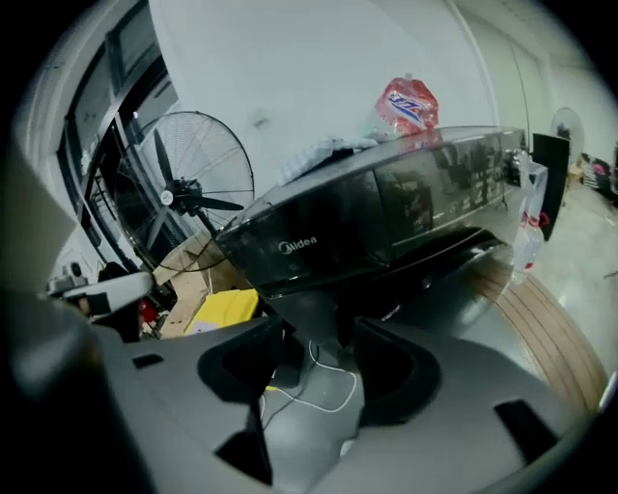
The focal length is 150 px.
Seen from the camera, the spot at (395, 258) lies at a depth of 16.7 centimeters.
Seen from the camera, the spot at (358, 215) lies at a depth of 14.5 centimeters.
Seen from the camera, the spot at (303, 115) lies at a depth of 63.1 centimeters.
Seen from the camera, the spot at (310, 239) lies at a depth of 16.4 centimeters.
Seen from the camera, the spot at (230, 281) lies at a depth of 113.6 centimeters.
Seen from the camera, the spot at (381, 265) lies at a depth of 17.4 centimeters.
